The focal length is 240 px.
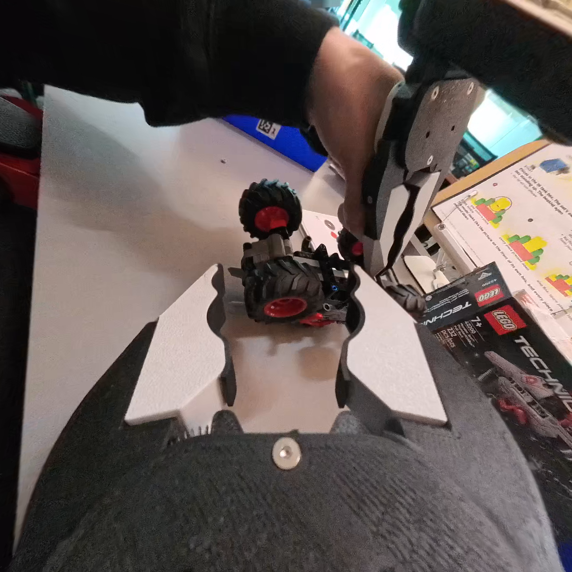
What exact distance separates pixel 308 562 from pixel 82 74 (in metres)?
0.291

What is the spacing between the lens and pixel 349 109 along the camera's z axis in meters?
0.155

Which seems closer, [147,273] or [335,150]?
[335,150]

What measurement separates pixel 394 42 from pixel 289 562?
19.801ft

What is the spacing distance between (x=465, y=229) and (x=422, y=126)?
0.383 meters

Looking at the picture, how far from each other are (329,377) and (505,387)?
0.770 feet

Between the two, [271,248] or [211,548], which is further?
[271,248]

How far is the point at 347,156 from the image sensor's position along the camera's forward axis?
169 millimetres

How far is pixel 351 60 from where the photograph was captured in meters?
0.147

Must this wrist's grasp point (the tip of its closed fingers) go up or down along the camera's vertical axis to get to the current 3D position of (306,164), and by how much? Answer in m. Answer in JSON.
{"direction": "up", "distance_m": 0.251}

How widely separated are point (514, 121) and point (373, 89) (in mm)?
5982

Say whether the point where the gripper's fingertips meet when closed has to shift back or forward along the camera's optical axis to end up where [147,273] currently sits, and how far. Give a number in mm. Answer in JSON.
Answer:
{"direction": "forward", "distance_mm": 62}

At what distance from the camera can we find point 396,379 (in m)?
0.069

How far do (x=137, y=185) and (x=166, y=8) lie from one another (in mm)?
159

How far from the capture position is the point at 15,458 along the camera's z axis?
12.6cm

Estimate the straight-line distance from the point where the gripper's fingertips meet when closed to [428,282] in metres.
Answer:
0.503

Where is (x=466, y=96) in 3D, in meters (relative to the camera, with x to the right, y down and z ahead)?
(0.112, -0.117, 0.149)

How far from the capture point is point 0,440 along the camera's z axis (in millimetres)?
126

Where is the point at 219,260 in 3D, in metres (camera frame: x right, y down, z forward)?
(-0.074, -0.028, 0.265)

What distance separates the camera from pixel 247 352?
0.225 meters

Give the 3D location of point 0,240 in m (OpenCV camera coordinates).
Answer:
(-0.216, -0.034, 0.181)

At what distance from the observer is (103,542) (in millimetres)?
39

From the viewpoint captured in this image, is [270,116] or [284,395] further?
[284,395]

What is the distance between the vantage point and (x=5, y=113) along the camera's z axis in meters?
0.261

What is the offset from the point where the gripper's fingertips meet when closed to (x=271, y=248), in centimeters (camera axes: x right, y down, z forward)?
(-1.2, -1.5, 3.7)

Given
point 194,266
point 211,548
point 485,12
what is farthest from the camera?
point 194,266

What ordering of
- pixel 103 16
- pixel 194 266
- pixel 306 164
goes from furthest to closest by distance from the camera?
pixel 306 164 > pixel 194 266 > pixel 103 16
